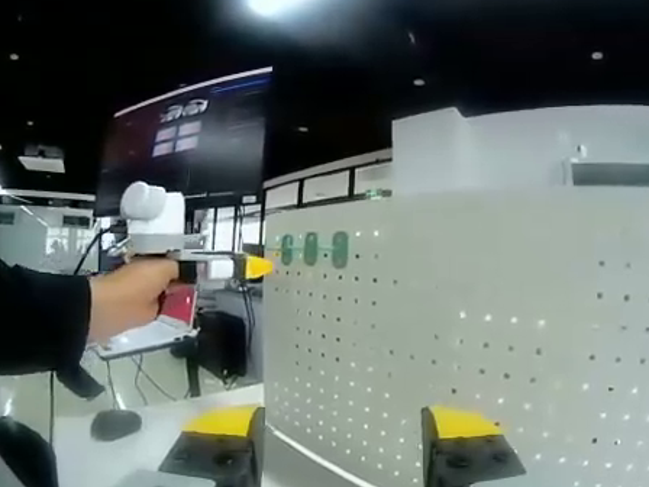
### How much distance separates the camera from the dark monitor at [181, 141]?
697 millimetres.

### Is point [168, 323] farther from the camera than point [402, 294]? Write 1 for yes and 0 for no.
1

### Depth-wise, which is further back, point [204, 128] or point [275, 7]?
Point [275, 7].

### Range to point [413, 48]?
2068 millimetres.

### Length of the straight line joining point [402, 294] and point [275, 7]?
2487 millimetres.

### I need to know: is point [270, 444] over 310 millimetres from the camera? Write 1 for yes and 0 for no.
1

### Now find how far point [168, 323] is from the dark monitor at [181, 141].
478 millimetres.

